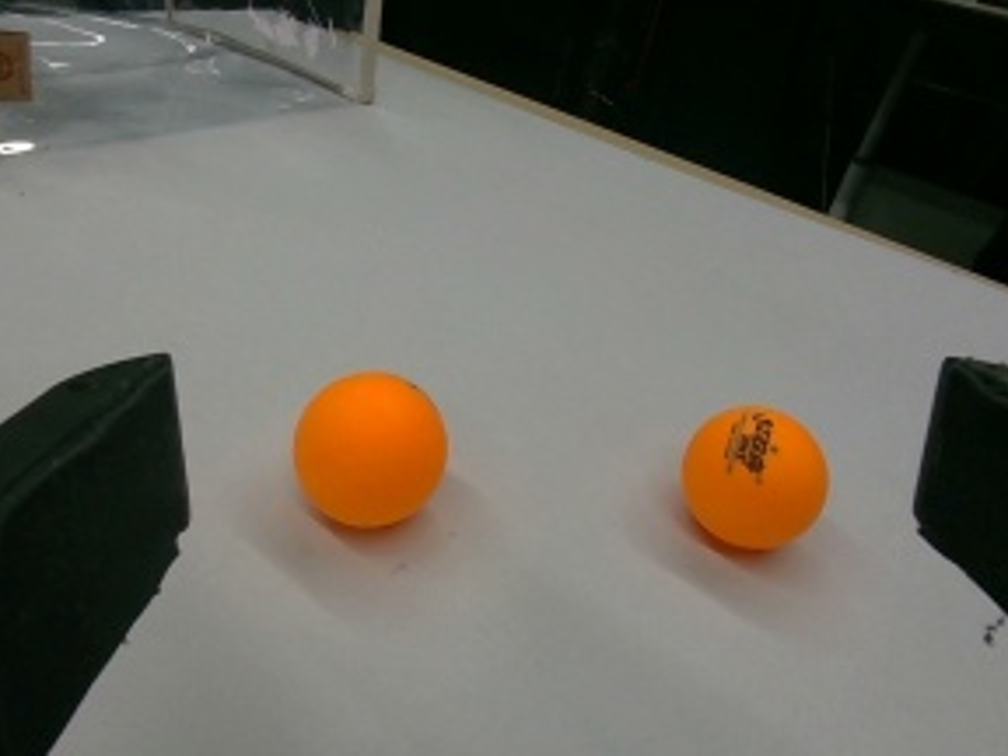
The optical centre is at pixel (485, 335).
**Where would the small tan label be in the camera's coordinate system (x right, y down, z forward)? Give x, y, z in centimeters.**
(-20.8, -12.7, 32.9)

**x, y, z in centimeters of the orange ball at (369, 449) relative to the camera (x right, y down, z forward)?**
(-2.8, 2.8, 18.3)

